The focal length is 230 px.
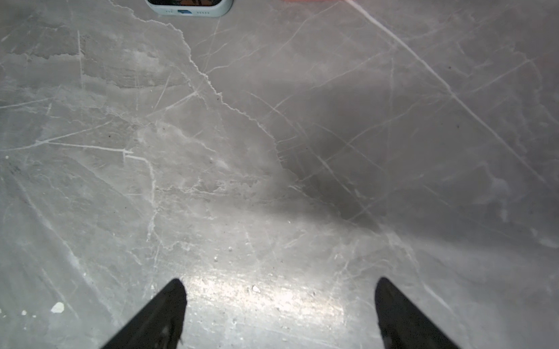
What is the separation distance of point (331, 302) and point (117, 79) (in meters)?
0.239

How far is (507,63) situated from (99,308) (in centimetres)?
34.7

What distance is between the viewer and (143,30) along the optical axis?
18.4 cm

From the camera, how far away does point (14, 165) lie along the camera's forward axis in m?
0.204

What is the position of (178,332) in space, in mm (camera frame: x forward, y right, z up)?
(91, -39, -58)

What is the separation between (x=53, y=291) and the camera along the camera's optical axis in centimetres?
19.9

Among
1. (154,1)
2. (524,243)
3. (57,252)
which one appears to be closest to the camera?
(524,243)

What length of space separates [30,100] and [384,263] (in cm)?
32.6

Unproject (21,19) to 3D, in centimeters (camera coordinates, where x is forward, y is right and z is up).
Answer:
(20.3, -24.4, 13.7)

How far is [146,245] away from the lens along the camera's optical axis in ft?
0.607

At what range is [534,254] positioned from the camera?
0.476ft

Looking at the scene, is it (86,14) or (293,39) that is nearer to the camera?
(293,39)

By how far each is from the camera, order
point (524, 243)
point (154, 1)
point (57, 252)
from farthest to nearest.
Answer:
1. point (57, 252)
2. point (154, 1)
3. point (524, 243)

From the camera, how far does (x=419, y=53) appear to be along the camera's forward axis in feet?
0.499

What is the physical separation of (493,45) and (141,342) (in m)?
0.234

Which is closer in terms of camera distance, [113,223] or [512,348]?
[512,348]

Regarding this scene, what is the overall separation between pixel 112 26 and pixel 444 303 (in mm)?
325

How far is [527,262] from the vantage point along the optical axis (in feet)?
0.479

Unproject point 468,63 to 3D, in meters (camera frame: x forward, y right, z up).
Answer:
(0.148, 0.126, 0.070)

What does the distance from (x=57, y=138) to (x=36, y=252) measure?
0.096 m

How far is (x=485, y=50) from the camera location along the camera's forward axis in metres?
0.146

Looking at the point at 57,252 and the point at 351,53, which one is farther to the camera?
the point at 57,252

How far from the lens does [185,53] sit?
178mm
